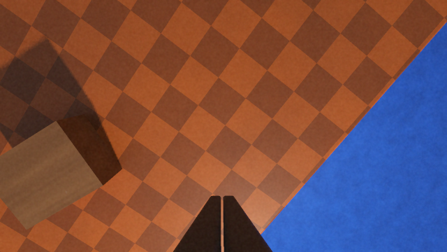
The fingertips would draw even with the block after a forward move of 5.2 centimetres.
In the left-right direction, the block is displaced from the claw by 11.1 centimetres left.
